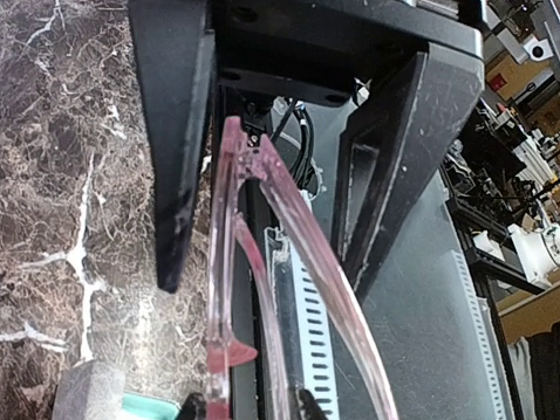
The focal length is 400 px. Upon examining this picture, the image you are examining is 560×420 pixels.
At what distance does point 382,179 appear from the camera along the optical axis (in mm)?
102

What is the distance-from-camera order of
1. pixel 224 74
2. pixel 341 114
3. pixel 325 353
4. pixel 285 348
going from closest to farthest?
pixel 224 74, pixel 285 348, pixel 325 353, pixel 341 114

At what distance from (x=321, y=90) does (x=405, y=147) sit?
5.1 cm

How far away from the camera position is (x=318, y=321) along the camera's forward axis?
37.6 cm

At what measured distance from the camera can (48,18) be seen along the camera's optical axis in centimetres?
36.5

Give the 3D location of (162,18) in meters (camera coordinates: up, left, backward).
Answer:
(0.045, 0.027, -0.084)

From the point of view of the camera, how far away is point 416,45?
3.84 inches

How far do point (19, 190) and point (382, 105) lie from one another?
26.7cm

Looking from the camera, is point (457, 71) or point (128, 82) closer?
point (457, 71)

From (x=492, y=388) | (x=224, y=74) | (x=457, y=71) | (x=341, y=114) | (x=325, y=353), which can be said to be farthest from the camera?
(x=341, y=114)

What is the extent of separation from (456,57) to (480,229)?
2.521 feet

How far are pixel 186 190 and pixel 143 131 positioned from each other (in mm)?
303

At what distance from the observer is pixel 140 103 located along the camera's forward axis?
1.264 feet

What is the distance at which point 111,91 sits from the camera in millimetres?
369

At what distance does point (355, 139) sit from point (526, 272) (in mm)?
879

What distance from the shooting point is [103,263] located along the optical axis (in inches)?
10.84

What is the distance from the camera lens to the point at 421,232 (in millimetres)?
614

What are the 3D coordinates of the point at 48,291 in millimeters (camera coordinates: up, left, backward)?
(-57, 155, -238)

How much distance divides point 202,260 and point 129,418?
0.484 feet

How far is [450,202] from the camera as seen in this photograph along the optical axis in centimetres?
73.9

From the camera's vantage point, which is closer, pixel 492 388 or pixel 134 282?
pixel 134 282

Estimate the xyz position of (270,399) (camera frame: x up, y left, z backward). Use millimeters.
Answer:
(-154, 6, -302)

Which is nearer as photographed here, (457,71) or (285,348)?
(457,71)
